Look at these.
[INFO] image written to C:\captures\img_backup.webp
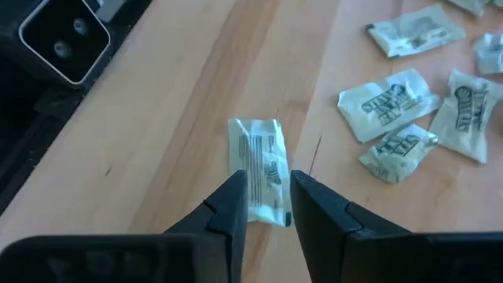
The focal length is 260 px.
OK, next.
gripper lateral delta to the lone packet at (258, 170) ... left 0.2 in
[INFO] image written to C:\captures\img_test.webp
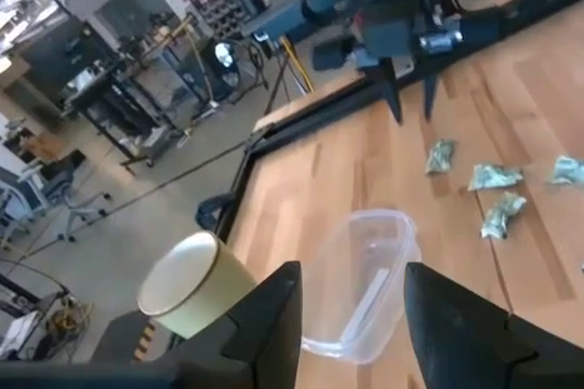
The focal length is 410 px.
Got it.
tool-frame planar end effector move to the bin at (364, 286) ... right 1.4 in, down 6.0 in
